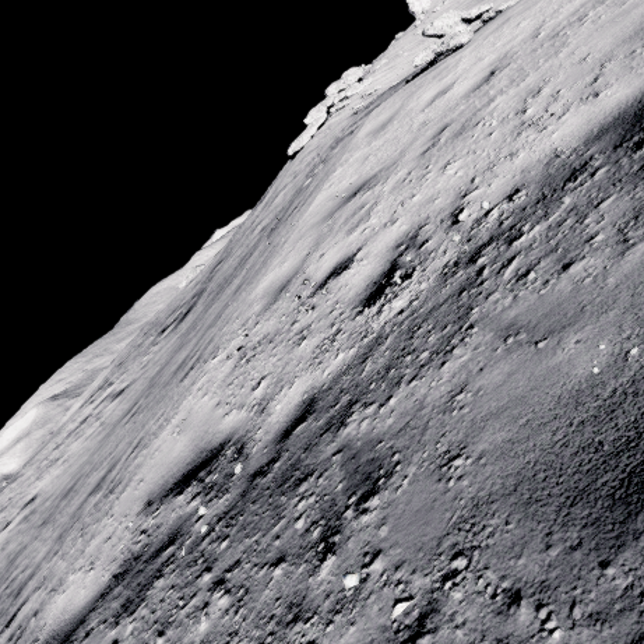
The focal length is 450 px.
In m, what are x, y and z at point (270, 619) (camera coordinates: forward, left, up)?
(1.64, 0.20, -1.14)

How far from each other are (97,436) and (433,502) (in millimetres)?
16009

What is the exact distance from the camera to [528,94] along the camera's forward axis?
4279mm

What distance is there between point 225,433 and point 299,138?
22944mm

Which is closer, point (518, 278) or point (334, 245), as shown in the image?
point (518, 278)

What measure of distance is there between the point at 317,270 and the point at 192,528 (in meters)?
3.03

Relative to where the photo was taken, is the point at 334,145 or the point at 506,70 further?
the point at 334,145

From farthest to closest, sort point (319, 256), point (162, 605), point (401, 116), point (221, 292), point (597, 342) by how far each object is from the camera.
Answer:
point (221, 292)
point (401, 116)
point (319, 256)
point (162, 605)
point (597, 342)

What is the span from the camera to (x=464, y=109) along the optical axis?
558 cm

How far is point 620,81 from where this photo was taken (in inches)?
127

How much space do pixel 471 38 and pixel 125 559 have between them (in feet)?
35.1

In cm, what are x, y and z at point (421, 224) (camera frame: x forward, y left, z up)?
(405, -91, 87)

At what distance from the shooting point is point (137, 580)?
10.6 ft

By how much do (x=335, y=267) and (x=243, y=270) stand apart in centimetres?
670

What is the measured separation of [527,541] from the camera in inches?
41.6

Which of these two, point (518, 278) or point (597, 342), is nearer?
point (597, 342)

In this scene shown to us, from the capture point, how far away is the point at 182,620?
2.20 metres

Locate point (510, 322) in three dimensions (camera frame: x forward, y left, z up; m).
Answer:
(1.97, -0.86, 0.00)

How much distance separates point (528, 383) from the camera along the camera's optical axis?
1535mm

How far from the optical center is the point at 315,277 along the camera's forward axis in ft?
16.8

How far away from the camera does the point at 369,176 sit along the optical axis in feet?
21.0

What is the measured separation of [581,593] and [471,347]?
1299mm

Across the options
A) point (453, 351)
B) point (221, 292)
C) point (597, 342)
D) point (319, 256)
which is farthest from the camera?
point (221, 292)
